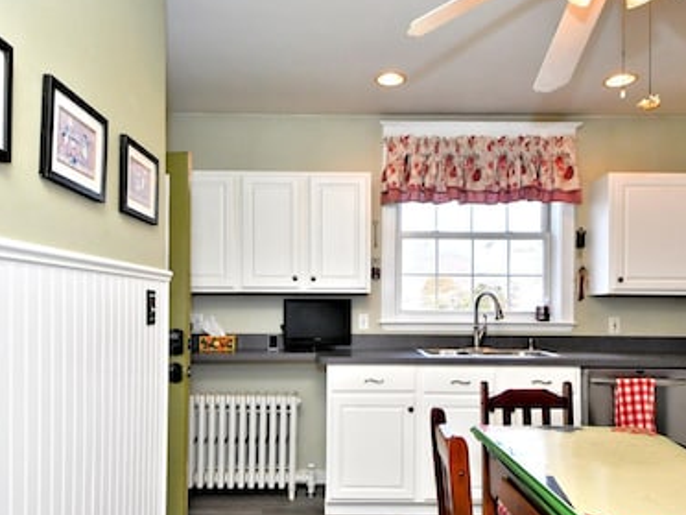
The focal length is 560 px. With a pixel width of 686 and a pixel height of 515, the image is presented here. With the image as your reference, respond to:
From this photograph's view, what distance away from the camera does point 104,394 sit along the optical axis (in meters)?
1.61

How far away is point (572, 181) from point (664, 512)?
3.03 meters

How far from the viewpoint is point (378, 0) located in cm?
260

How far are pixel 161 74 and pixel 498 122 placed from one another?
2.43m

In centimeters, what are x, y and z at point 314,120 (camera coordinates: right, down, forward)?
(-19, -94, 405)

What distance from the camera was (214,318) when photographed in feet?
12.9

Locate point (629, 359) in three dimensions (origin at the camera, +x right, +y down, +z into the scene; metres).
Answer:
(1.73, 0.61, 3.27)

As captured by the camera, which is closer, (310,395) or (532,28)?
(532,28)

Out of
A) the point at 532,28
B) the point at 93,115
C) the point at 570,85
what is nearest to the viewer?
the point at 93,115

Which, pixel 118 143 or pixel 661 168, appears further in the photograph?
pixel 661 168

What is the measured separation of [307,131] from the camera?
13.3 ft

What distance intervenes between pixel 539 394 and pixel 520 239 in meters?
2.02

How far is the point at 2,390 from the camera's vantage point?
1127mm

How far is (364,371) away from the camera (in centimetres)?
327

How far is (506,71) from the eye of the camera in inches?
129

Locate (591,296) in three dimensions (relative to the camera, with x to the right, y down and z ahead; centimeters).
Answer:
(176, 28, 390)

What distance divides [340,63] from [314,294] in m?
1.50

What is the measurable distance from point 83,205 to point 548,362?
264 cm

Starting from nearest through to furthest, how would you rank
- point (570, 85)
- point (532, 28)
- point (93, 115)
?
point (93, 115), point (532, 28), point (570, 85)

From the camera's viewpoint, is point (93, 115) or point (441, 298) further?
point (441, 298)

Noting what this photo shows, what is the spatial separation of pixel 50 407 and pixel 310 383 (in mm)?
2649

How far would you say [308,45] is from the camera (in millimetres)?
3030

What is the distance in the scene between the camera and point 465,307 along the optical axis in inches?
157
